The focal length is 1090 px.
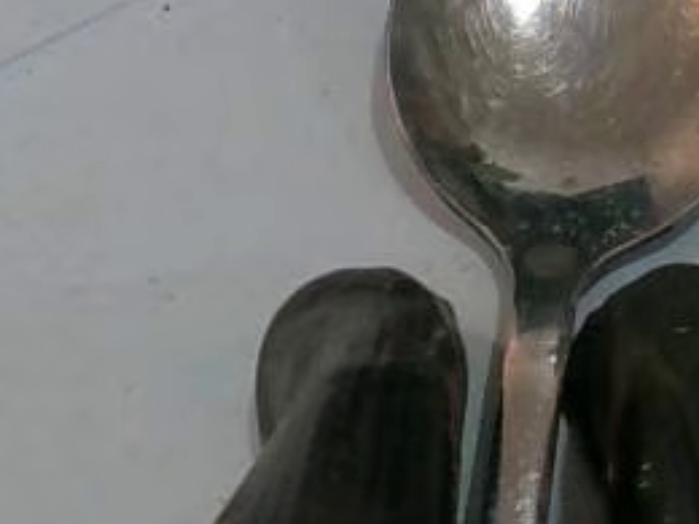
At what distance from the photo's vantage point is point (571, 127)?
0.360 feet

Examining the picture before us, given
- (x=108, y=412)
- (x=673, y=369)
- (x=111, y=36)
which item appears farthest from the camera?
(x=111, y=36)

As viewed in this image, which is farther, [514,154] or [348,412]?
[514,154]

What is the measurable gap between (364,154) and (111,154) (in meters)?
0.028

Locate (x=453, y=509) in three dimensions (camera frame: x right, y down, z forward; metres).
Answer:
(0.007, 0.017, 0.075)

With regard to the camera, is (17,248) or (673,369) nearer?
(673,369)

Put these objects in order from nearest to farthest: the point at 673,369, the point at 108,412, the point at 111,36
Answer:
the point at 673,369
the point at 108,412
the point at 111,36

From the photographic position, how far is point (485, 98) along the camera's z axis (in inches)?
4.44

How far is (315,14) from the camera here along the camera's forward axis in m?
0.125

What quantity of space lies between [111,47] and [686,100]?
0.065 m

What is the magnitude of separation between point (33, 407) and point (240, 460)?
22 millimetres

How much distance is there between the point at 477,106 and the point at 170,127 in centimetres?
3.4

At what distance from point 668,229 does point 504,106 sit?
0.021 meters

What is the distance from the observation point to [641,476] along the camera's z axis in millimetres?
73

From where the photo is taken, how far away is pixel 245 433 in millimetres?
102

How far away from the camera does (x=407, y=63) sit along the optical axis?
0.118m

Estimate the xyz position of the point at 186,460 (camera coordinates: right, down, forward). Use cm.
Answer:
(-1.5, 1.8, 10.2)

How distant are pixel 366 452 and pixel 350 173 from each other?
0.046m

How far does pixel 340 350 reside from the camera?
0.301 ft

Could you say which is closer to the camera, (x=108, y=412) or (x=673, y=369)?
(x=673, y=369)

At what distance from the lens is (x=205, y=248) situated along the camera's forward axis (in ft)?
0.371

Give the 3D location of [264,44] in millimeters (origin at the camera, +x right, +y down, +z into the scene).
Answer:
(-10, -25, 124)

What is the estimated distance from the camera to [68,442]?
10.5cm
